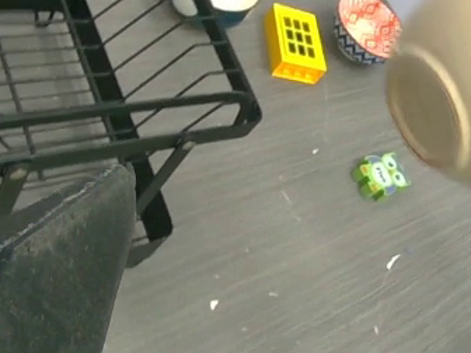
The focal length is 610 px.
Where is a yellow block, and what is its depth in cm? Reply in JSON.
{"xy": [290, 24], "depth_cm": 79.2}
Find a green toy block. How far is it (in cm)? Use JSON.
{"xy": [377, 174], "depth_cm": 74.4}
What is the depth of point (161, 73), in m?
0.677
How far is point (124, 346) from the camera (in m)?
0.501
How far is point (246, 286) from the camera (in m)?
0.590
